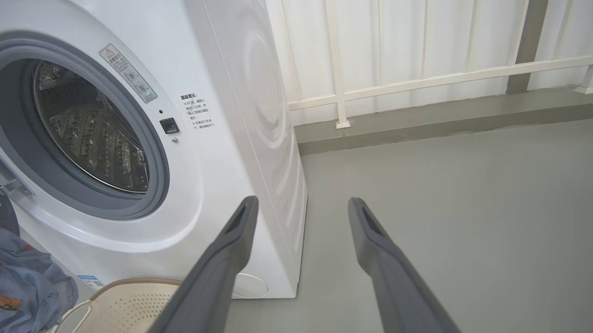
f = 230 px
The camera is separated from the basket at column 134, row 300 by 54.5cm.
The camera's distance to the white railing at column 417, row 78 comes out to 105.2cm.
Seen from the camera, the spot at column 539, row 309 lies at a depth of 40.3cm.
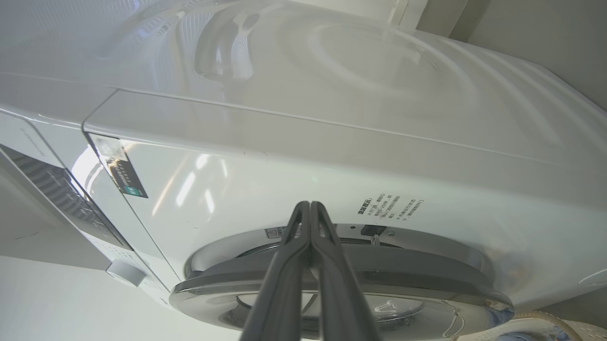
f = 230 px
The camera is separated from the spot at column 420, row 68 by 29.6cm.
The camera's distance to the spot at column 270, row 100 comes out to 19.4cm.
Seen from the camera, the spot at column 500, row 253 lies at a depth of 22.5cm.
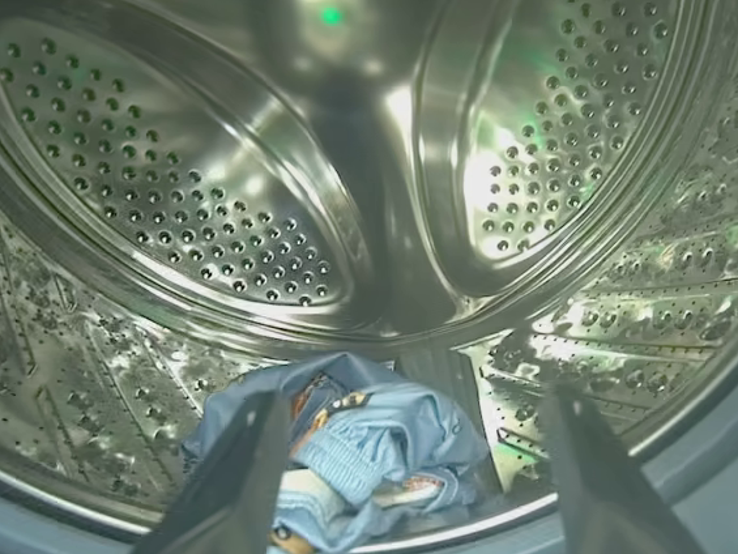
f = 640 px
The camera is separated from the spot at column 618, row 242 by 41.6cm.
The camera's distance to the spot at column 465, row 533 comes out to 23.4cm.
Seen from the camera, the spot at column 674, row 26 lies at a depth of 35.6cm.
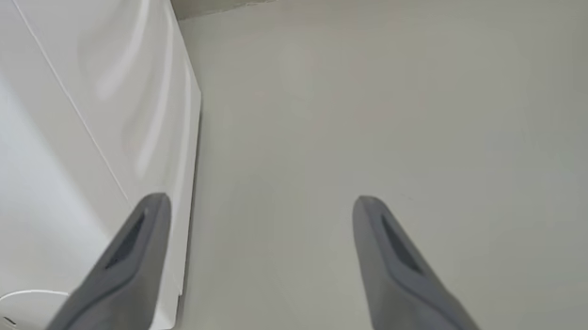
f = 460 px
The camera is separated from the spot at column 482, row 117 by 66.0cm.
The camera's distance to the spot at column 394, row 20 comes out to 87.6cm.
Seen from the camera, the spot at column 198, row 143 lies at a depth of 70.6cm.
